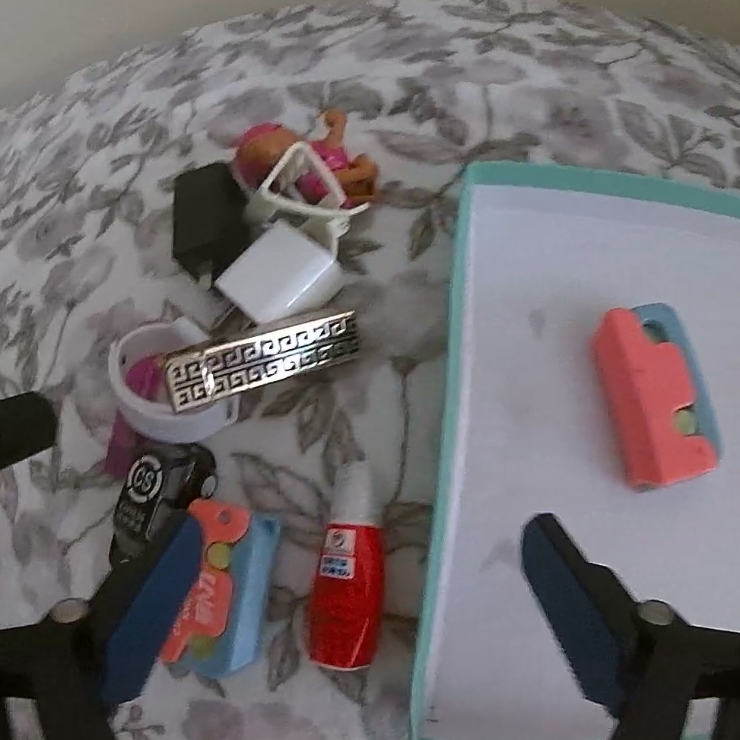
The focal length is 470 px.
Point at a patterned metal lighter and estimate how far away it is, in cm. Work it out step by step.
Pixel: (318, 340)
Edges: (254, 329), (271, 383)
Size in pixels = √((271 − 254)² + (383 − 329)²) = 57 px
Actual size ≈ 2.1 cm
Distance = focal length × actual size / size in pixels = 470 × 2.1 / 57 = 17.3 cm
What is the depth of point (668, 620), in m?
0.061
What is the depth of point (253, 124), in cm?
26.2
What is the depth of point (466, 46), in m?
0.262
